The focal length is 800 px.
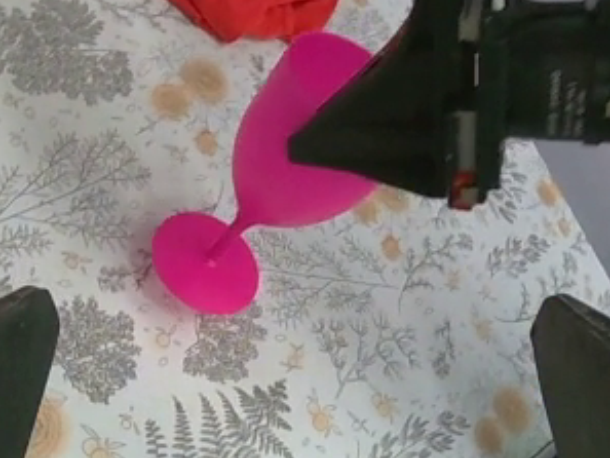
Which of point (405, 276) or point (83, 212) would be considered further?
point (405, 276)

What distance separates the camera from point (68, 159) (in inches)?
19.81

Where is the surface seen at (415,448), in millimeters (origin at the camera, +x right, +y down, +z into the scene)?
(79, 157, 573)

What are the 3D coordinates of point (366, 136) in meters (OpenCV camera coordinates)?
(0.027, -0.041, 0.357)

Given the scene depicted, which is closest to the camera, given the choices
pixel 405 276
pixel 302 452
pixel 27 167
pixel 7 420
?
pixel 7 420

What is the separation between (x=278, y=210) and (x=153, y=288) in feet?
0.41

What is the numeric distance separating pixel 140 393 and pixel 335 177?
18.1 centimetres

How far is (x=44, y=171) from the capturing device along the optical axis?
19.29 inches

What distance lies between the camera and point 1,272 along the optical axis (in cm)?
44.8

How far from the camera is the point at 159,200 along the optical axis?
0.53 meters

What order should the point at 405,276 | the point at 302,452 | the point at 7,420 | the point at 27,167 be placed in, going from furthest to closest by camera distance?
the point at 405,276 > the point at 302,452 > the point at 27,167 > the point at 7,420

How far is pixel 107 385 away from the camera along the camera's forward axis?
1.505 feet

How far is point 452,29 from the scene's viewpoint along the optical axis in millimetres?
297

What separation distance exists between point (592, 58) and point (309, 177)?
0.491 ft

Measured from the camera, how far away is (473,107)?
309 millimetres

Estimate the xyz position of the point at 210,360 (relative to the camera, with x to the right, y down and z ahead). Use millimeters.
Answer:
(-59, 82, 504)

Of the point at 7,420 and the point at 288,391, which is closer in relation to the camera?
the point at 7,420

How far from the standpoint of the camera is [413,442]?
0.57 metres

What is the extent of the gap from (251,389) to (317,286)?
0.10m

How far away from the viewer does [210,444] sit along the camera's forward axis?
0.48 meters

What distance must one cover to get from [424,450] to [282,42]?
1.135 feet

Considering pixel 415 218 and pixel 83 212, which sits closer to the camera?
pixel 83 212

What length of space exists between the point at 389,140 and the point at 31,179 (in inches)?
9.46
